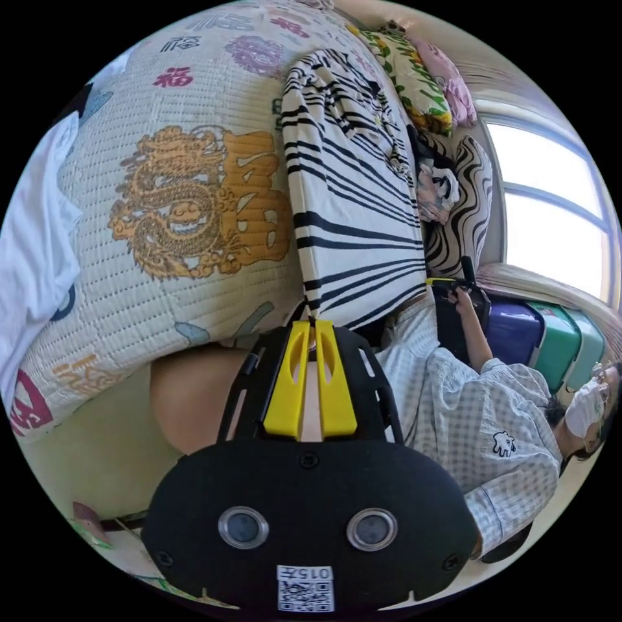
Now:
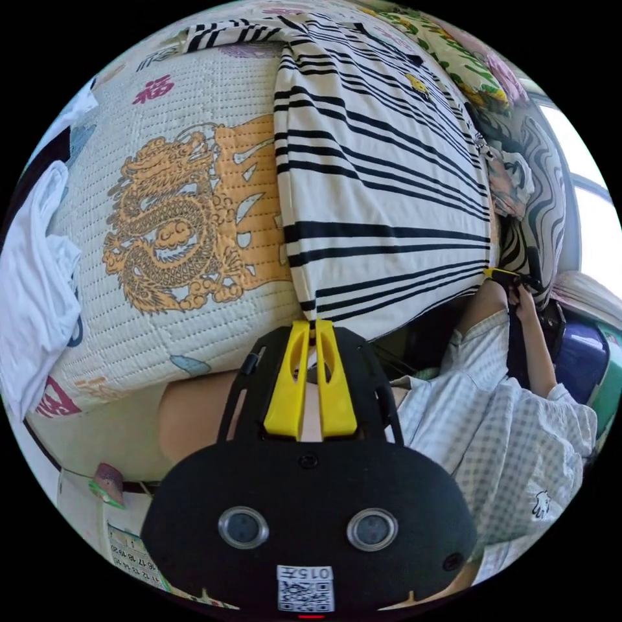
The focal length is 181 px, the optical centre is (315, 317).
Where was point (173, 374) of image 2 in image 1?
[176, 342]
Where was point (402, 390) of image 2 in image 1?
hidden
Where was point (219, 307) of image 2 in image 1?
[222, 277]
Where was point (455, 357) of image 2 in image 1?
[392, 336]
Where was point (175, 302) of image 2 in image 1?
[187, 270]
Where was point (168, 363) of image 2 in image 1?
[172, 330]
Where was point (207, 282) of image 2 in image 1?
[214, 256]
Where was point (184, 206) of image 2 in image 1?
[196, 191]
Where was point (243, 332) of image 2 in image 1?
[239, 302]
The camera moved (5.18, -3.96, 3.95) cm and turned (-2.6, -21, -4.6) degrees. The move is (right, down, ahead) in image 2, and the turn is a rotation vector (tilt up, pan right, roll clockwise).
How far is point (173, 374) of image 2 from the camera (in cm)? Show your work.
In image 1: (176, 342)
Lens distortion: too large to triangulate
Depth ≈ 11.9 cm
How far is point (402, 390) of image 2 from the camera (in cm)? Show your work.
In image 1: hidden, so can't triangulate
Depth ≈ 25.8 cm
